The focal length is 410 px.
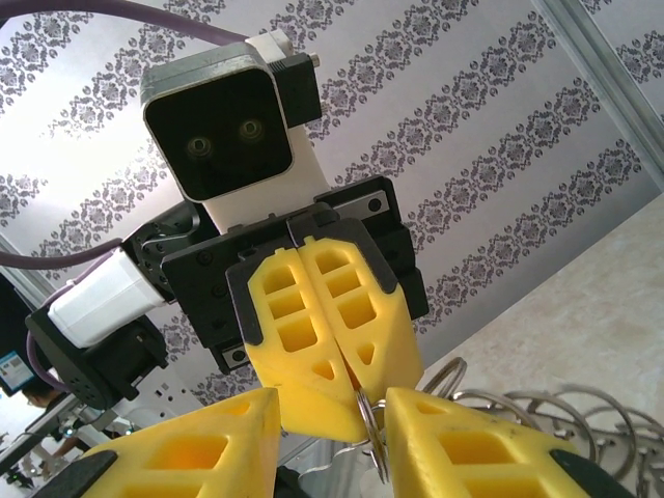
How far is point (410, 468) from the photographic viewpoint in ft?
0.231

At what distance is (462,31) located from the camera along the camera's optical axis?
2.233 ft

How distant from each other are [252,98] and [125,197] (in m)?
0.714

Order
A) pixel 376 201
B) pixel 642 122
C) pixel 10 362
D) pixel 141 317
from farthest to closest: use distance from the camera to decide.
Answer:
pixel 10 362 > pixel 642 122 > pixel 141 317 > pixel 376 201

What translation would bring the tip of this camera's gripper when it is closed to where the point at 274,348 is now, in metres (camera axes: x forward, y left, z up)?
(0.024, 0.017, 0.008)

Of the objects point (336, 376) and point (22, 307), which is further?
point (22, 307)

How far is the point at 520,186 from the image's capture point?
2.399ft

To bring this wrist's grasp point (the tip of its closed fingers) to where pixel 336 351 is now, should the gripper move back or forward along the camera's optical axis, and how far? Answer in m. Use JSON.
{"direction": "forward", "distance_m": 0.021}

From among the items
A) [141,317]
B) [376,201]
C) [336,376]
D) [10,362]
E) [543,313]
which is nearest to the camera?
[336,376]

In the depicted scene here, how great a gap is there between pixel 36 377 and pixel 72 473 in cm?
96.9

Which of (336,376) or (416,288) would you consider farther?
(416,288)

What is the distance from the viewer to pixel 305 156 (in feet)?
0.531

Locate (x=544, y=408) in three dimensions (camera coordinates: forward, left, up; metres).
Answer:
(0.492, -0.258, -0.188)

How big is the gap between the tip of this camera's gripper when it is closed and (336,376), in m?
0.016

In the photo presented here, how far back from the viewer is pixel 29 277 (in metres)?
0.780

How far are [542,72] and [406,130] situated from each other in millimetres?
248

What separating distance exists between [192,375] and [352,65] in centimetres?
65.6

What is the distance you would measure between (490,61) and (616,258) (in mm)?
381

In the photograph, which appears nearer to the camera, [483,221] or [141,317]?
[141,317]

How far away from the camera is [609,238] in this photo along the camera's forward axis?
2.225ft

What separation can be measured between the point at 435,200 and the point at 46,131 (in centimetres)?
71.1

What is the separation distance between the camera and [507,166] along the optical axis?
725 millimetres

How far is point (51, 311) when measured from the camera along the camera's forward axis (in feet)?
1.281

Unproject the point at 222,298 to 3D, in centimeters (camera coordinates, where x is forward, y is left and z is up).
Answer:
(16.6, 4.5, -1.8)

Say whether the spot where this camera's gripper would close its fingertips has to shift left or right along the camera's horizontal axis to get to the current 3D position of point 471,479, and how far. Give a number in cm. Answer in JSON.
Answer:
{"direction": "right", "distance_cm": 1.9}

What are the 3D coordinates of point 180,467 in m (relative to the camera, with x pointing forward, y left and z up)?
(0.072, 0.027, -0.038)

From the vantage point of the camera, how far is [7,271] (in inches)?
30.56
